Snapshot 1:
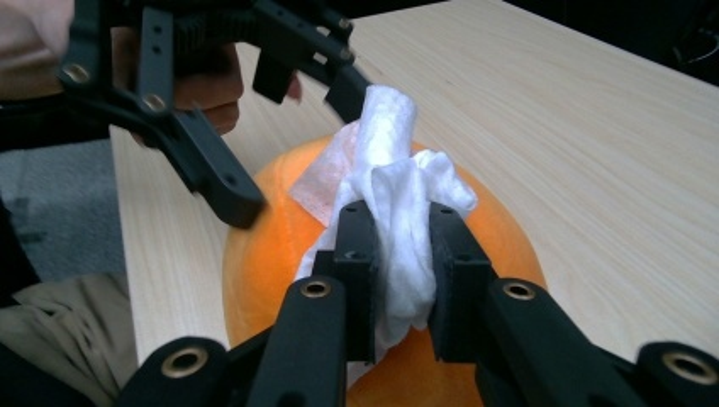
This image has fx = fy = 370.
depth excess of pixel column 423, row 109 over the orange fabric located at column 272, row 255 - 27.6 cm
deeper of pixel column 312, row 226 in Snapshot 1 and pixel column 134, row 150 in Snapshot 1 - pixel column 134, row 150 in Snapshot 1
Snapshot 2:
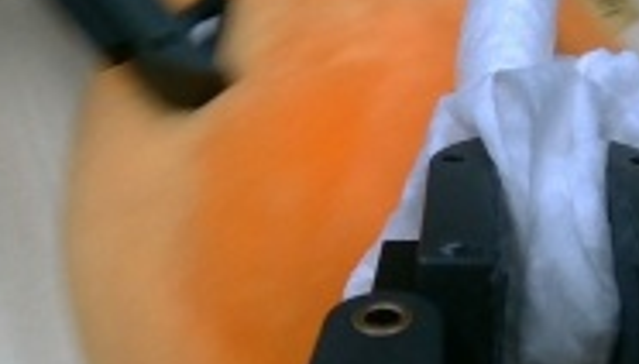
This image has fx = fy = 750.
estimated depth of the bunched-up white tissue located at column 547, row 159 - 8.2 cm
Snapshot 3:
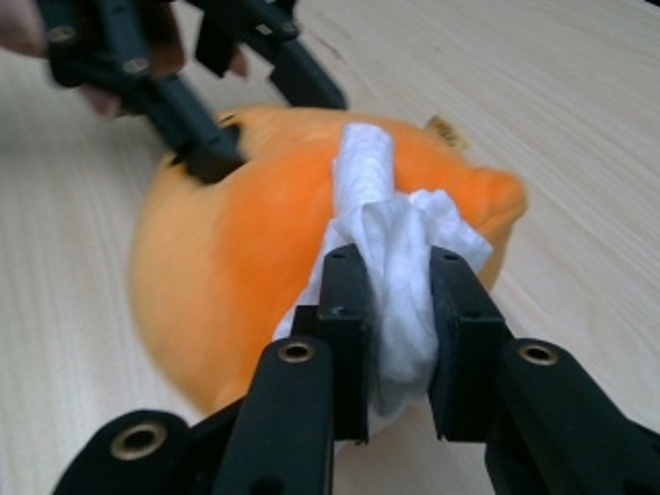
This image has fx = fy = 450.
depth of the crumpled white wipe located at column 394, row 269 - 8.5 cm
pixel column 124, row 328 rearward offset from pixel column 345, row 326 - 13.3 cm
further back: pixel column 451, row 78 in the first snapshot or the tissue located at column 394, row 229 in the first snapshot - pixel column 451, row 78 in the first snapshot
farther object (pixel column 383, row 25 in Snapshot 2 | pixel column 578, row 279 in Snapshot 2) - pixel column 383, row 25 in Snapshot 2
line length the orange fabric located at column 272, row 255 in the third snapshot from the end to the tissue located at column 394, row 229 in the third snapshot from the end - 3.5 cm
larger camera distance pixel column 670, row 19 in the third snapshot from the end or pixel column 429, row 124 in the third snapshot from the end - pixel column 670, row 19 in the third snapshot from the end
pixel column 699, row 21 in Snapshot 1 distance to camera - 136.8 cm
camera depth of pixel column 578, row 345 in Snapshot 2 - 7.6 cm
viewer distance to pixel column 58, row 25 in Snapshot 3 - 14.2 cm
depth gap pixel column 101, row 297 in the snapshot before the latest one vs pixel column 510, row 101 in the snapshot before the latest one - 5.6 cm
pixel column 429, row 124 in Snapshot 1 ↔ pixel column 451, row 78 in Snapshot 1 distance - 10.1 cm
